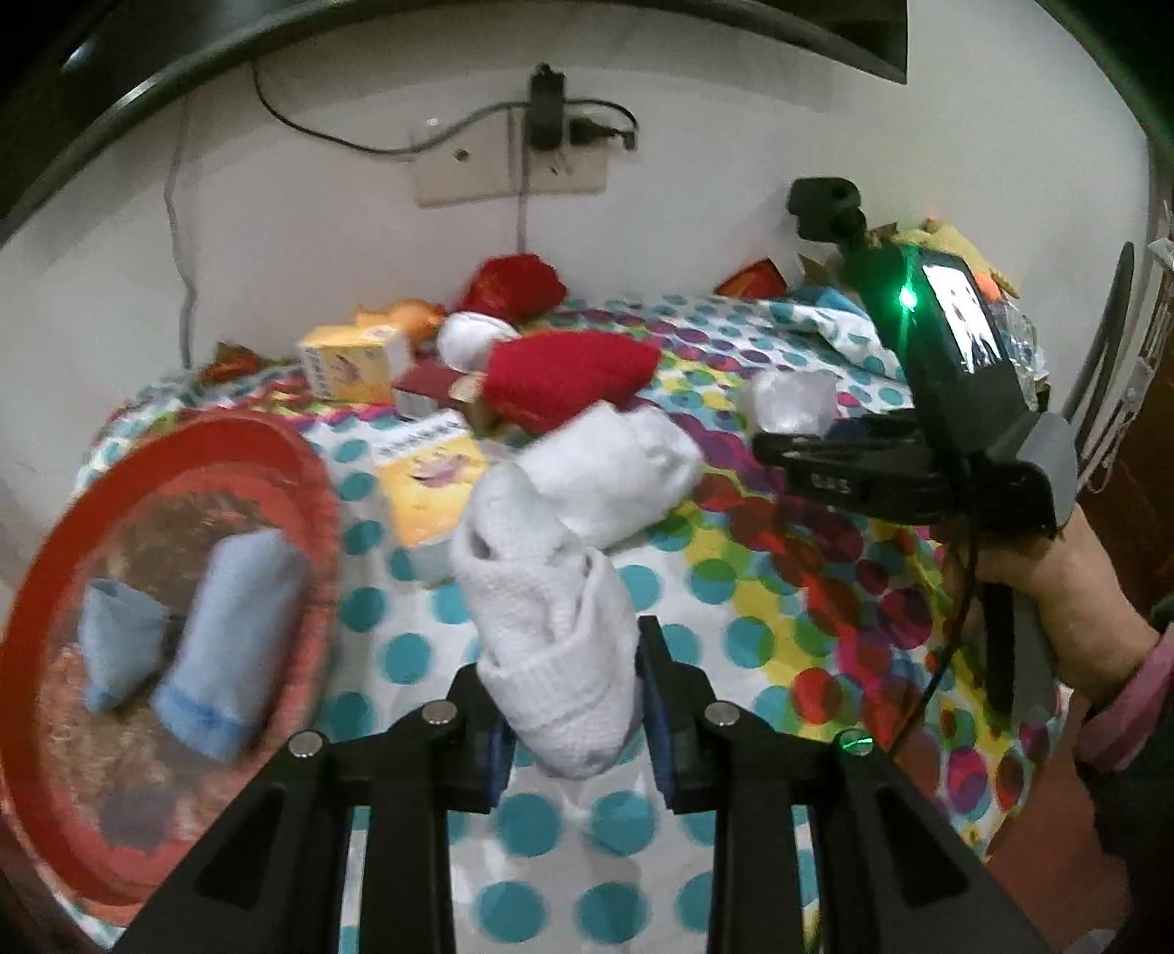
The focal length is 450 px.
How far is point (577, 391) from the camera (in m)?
0.223
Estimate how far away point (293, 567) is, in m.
0.158
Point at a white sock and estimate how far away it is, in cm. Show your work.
Position in the image: (613, 472)
Opposite edges: (578, 416), (658, 521)
Span in pixels = sqrt((658 - 578)^2 + (521 - 416)^2) = 132 px
True span: about 5.8 cm
Depth = focal length * true span / span in pixels = 450 * 5.8 / 132 = 19.8 cm
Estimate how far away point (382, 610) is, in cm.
18.3
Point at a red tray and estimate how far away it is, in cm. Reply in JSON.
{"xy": [193, 485], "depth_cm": 23.7}
